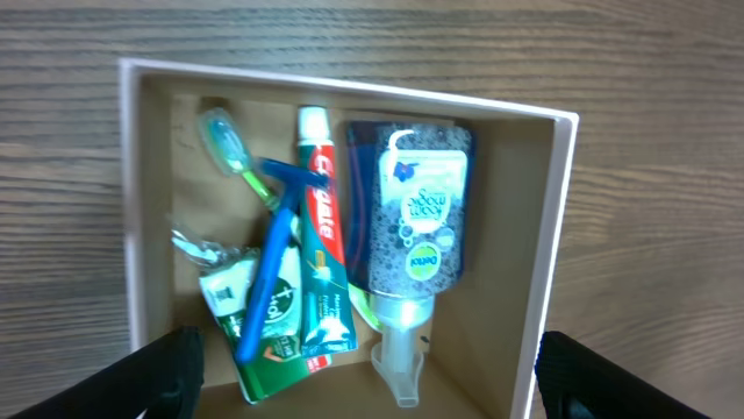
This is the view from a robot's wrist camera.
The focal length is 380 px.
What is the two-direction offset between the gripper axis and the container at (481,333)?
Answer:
Right: 7.1 cm, down: 10.7 cm
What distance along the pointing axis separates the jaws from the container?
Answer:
About 11.4 cm
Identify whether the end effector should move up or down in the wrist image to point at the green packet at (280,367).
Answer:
Down
